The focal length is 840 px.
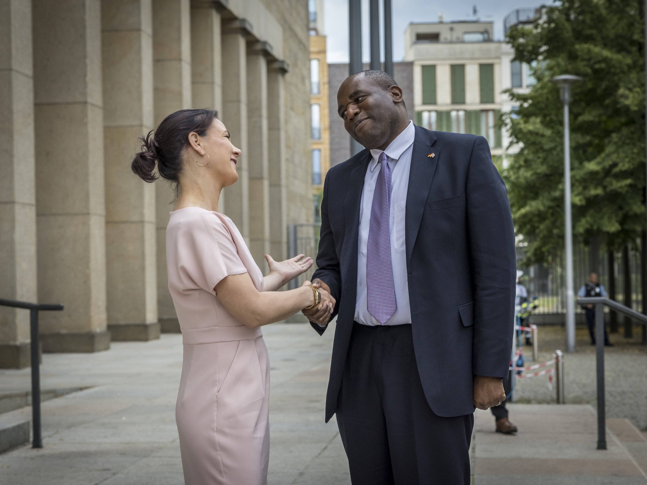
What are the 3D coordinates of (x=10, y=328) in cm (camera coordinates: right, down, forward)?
(-334, 91, 893)

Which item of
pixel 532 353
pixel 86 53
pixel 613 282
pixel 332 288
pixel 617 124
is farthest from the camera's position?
pixel 613 282

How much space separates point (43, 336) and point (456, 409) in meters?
13.6

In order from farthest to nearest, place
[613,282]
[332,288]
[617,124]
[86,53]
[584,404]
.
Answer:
1. [613,282]
2. [617,124]
3. [86,53]
4. [584,404]
5. [332,288]

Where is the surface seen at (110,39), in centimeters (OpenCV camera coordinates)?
(-446, -426, 1753)

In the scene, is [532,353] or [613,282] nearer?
[532,353]

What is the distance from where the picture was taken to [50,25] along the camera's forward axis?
15508 millimetres

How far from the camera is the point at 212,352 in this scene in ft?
9.60

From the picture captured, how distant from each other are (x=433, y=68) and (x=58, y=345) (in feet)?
198

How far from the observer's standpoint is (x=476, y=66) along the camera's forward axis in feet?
233

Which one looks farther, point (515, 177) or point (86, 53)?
point (515, 177)

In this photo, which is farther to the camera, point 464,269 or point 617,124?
point 617,124

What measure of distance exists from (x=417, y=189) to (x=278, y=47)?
90.7 ft

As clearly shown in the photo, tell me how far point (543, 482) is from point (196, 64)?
18.8 meters

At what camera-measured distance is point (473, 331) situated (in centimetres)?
307

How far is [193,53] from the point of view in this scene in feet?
74.4

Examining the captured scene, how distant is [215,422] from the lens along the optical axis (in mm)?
2899

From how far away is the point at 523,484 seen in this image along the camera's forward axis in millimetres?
5559

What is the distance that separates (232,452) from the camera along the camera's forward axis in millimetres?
2888

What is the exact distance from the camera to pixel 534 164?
22971 millimetres

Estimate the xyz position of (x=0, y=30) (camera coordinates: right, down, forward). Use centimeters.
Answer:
(-490, -322, 1270)

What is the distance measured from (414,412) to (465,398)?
0.19 meters

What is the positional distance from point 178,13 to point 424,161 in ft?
58.6
